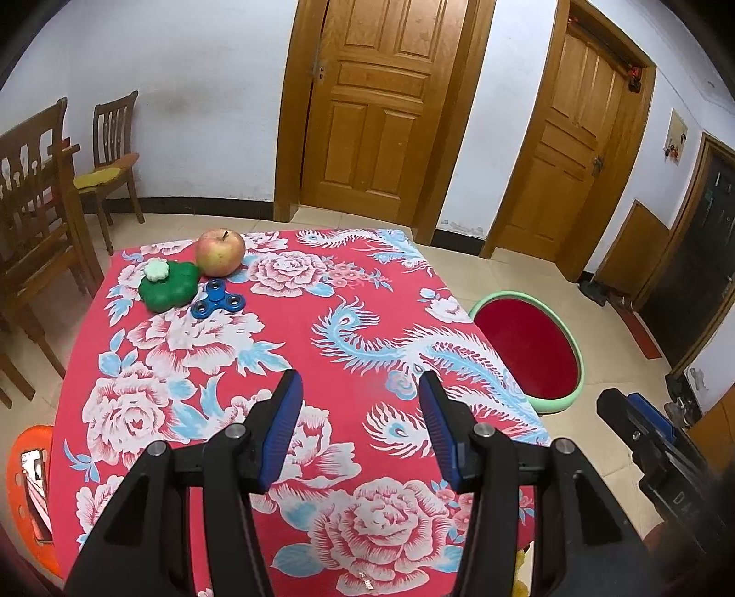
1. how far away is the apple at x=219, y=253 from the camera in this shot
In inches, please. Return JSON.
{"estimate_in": 13.0}
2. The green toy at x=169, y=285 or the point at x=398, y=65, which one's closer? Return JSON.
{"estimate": "green toy at x=169, y=285"}
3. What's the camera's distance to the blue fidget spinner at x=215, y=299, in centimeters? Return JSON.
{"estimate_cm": 32.4}
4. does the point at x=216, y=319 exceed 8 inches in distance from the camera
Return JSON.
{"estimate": true}
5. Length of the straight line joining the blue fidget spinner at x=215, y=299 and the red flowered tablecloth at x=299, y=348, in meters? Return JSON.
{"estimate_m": 0.131}
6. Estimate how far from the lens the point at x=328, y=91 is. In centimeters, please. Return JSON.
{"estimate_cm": 132.2}
